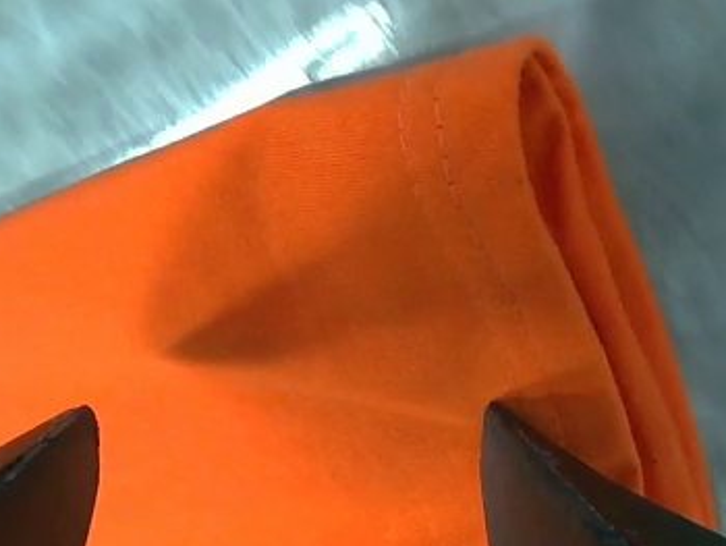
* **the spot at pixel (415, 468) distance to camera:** 155 millimetres
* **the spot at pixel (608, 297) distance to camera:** 126 millimetres
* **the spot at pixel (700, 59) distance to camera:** 118 millimetres
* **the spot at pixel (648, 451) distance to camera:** 131 millimetres
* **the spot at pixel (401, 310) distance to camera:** 139 millimetres
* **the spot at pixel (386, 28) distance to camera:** 130 millimetres
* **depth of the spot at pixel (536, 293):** 127 millimetres
